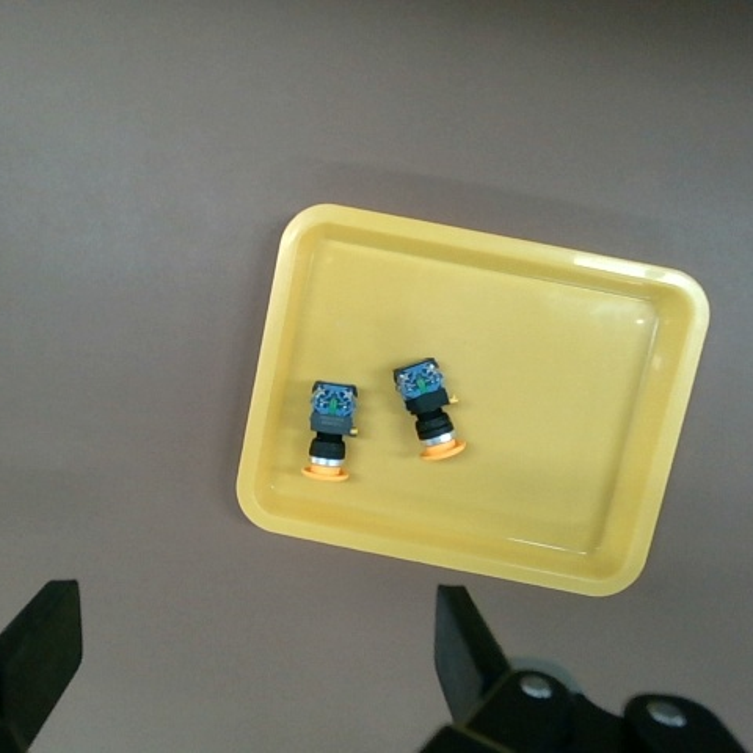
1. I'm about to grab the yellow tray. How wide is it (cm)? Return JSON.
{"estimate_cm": 32.8}
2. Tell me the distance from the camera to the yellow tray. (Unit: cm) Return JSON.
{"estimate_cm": 48.8}
